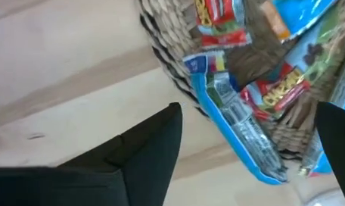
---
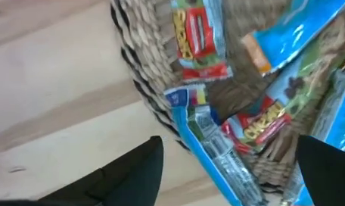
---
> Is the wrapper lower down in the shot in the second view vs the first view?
Yes.
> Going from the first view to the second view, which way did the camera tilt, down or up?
Up.
